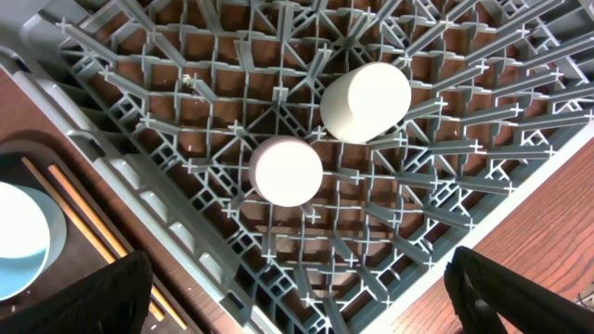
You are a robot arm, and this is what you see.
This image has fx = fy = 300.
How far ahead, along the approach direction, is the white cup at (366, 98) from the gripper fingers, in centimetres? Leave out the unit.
18.7
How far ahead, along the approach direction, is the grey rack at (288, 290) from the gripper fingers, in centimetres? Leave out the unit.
18.7
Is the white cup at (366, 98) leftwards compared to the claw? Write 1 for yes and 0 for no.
0
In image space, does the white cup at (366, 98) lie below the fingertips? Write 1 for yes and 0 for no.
0
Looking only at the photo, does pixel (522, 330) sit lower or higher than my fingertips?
lower
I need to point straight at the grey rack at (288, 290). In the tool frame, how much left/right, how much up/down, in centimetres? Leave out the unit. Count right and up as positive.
[-0.8, -20.7]
